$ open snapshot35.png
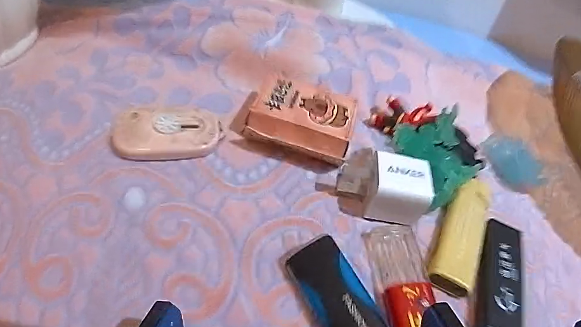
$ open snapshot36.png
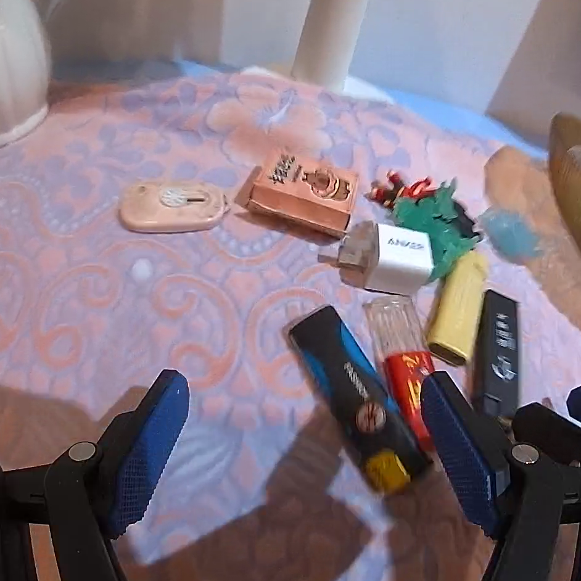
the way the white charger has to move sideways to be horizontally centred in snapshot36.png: left.
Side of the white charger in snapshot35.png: right.
